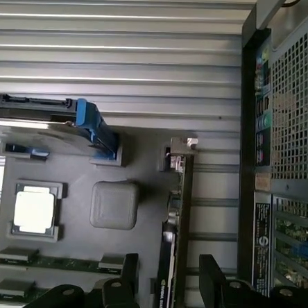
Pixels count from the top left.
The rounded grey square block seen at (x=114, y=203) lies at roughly 16.7 cm from the camera.
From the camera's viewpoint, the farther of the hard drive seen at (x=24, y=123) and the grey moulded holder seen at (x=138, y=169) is the grey moulded holder.
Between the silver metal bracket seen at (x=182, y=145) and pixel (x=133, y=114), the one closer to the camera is the silver metal bracket seen at (x=182, y=145).
